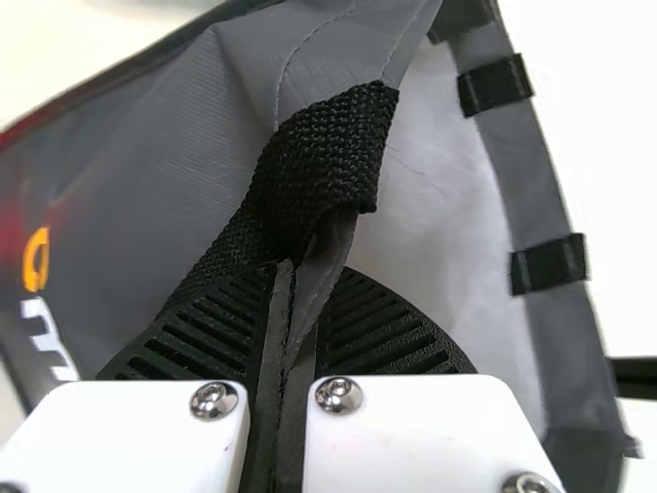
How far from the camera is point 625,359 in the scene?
16.47 inches

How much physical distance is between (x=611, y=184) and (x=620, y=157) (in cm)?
2.7

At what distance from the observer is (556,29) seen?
0.43 m

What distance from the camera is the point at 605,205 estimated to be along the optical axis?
0.42 m

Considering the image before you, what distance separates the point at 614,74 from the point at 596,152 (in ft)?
0.25

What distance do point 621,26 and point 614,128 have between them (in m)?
0.10

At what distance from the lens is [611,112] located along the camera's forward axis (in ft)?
1.33

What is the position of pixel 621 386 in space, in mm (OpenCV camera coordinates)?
(311, 150, 424)

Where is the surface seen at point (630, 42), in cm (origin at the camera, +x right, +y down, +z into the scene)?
(29.0, -19.6, 38.5)

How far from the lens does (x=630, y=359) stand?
0.41m

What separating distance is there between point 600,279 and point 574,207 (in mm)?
82

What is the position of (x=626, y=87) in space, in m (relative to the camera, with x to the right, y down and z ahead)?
(0.292, -0.155, 0.391)

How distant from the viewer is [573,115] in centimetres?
43.4

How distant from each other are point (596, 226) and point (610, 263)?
41 millimetres

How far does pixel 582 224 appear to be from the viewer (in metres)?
0.44

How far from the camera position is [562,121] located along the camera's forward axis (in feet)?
1.46

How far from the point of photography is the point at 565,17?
424 mm
